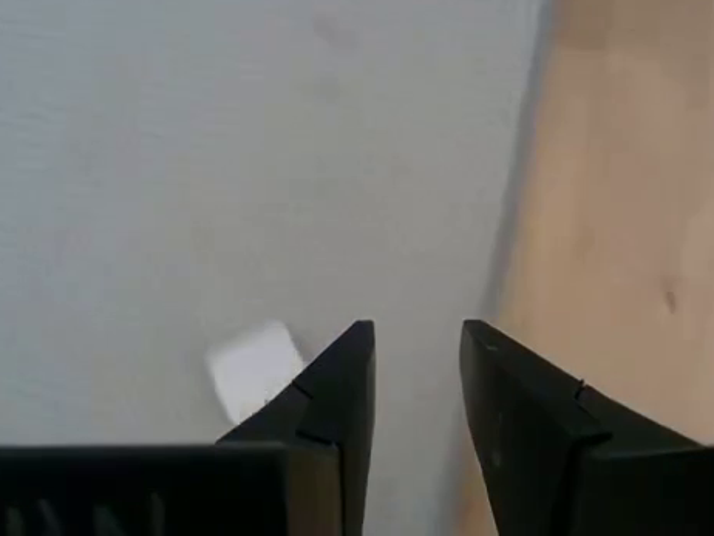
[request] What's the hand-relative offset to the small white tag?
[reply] left 57 mm, down 56 mm, forward 85 mm
